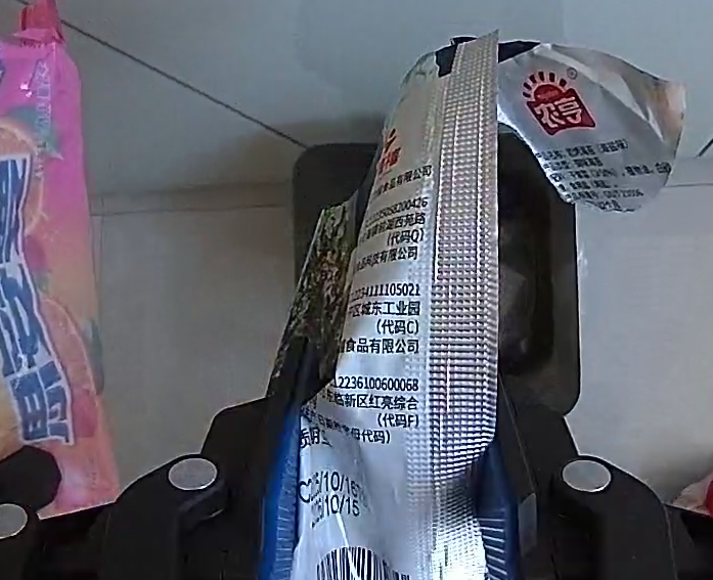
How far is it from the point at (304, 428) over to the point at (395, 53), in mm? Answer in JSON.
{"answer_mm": 269}
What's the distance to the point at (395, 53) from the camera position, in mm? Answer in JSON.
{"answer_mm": 323}
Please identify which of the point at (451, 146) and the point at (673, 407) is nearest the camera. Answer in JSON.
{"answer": "point at (451, 146)"}
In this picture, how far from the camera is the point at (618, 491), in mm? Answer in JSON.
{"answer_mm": 73}
